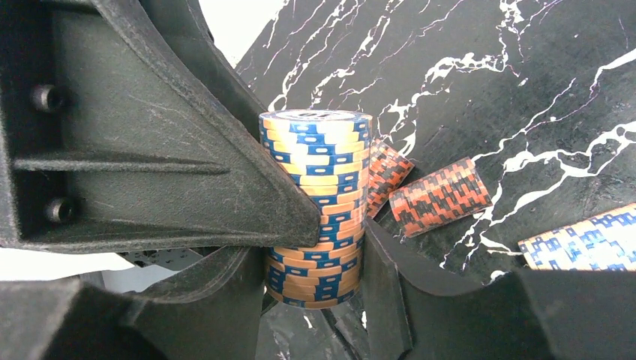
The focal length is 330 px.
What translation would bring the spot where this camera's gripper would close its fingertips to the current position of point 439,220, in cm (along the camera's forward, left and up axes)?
(9.0, -9.1, -0.8)

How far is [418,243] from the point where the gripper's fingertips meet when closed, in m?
0.153

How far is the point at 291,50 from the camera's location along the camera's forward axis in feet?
1.322

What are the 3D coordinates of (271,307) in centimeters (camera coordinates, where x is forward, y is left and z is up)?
(33.9, 4.9, -12.9)

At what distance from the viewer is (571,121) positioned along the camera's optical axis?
228mm

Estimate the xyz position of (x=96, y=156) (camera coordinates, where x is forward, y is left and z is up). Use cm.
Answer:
(8.5, 5.8, 0.7)

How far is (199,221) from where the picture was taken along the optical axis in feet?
0.320

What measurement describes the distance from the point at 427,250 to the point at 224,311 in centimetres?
22.4

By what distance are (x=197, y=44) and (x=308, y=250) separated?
0.074 meters

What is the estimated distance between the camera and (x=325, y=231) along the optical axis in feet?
0.355

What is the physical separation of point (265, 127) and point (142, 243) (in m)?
0.050

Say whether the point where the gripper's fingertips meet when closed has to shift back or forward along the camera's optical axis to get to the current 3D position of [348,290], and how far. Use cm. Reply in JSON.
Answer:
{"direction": "back", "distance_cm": 2.9}

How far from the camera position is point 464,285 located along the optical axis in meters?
0.069

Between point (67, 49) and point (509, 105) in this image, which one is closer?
point (67, 49)

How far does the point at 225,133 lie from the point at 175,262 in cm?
24.9

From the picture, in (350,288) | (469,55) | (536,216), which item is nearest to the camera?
(350,288)

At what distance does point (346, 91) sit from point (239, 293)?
289mm

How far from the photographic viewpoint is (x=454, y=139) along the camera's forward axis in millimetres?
271

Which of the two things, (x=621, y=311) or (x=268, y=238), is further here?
(x=268, y=238)

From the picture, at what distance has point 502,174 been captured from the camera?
246mm

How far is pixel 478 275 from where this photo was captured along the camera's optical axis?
24.3 cm

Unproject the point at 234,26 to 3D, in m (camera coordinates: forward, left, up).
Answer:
(0.484, 0.126, 0.235)

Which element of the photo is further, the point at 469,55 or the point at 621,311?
the point at 469,55

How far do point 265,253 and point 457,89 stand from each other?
0.235 metres

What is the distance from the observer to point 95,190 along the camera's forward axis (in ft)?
0.302

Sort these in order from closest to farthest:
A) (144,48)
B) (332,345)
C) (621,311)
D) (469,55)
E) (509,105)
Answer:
(621,311)
(144,48)
(509,105)
(469,55)
(332,345)

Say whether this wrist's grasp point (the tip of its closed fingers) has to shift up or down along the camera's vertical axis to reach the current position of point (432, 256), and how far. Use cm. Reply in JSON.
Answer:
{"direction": "down", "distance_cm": 4.0}
